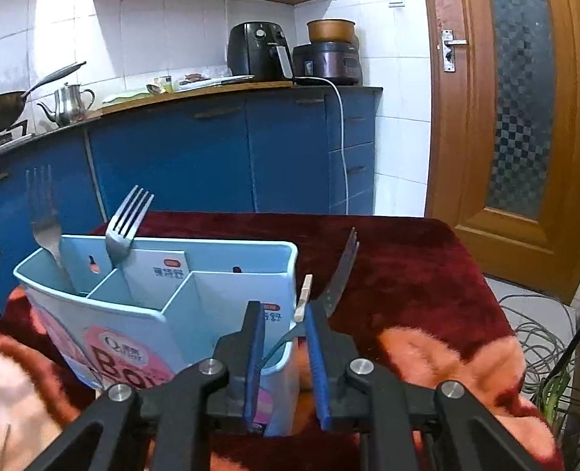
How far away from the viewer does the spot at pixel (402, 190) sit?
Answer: 141.3 centimetres
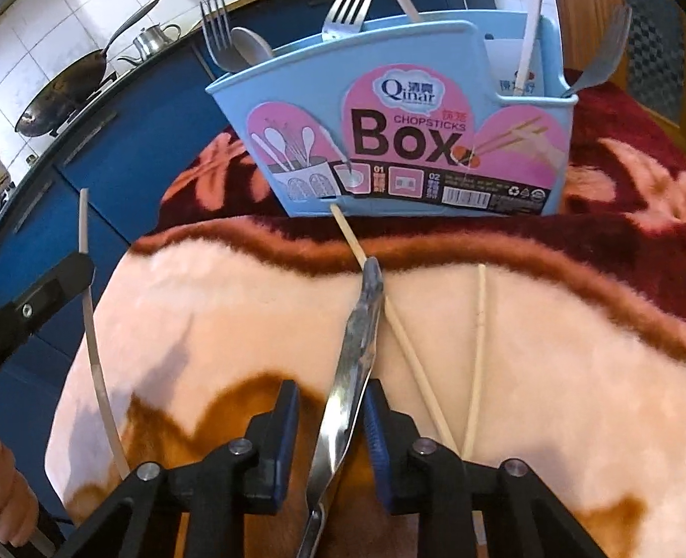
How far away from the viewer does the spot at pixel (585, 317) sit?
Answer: 10.5 centimetres
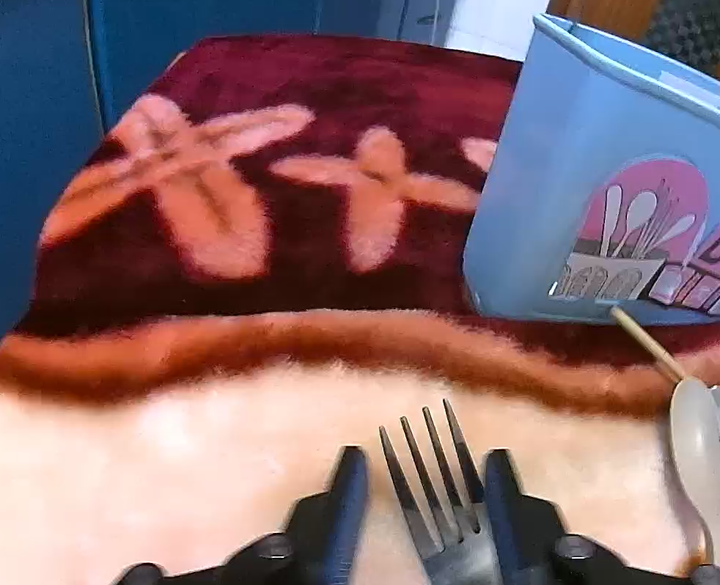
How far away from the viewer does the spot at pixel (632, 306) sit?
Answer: 16.7 centimetres
